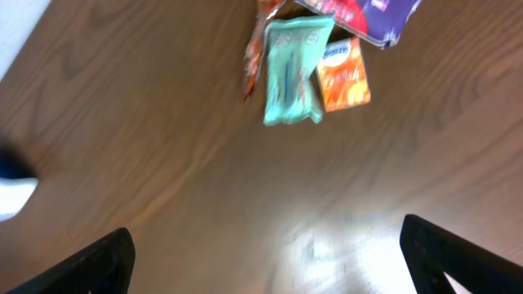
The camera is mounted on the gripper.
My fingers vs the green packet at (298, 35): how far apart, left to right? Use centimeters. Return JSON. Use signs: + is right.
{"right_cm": 4.3}
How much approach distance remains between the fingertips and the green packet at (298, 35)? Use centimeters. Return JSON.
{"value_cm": 25.2}
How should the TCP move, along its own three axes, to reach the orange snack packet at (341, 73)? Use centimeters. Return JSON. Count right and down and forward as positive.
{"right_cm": 9.6, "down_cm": -1.9, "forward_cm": 24.6}
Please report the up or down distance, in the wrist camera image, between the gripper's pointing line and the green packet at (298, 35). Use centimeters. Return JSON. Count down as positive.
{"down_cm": -6.1}
